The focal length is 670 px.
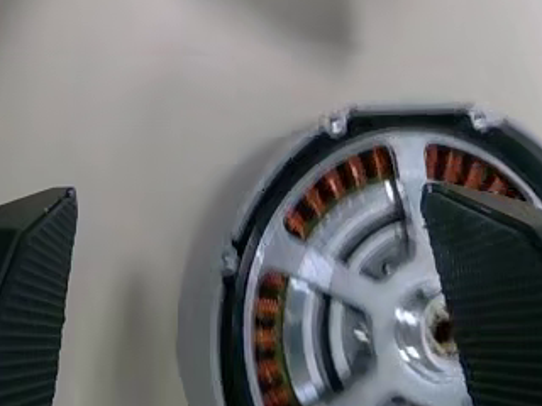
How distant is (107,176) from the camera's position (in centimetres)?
14.4

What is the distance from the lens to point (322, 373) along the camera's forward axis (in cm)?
12.7

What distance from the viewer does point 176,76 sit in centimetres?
15.0

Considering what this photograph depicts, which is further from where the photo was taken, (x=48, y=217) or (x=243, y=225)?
(x=243, y=225)

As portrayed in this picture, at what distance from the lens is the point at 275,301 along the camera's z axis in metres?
0.126

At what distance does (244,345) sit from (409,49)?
0.273ft

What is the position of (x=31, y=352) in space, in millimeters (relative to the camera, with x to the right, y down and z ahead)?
(-28, 17, 76)

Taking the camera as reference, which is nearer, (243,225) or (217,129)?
(243,225)

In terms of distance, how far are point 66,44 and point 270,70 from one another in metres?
0.047

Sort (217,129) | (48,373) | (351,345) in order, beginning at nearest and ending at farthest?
(48,373) → (351,345) → (217,129)

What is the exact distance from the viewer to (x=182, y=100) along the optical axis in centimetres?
15.0

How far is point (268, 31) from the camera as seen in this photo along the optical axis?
6.13 inches

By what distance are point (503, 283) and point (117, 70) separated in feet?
0.314

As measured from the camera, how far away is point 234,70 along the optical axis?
15.3 cm

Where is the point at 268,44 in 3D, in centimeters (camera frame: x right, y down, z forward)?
(-0.1, -3.7, 15.6)

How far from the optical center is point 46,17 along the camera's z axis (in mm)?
145

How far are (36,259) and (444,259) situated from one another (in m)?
0.059

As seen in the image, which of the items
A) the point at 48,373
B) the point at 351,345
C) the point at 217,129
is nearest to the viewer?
the point at 48,373

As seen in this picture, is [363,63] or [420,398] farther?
[363,63]

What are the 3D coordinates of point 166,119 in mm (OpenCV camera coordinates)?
(-24, -19, 149)

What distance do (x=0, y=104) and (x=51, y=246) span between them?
7.0cm

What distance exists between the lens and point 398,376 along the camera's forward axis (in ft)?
0.422

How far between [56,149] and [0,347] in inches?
3.32
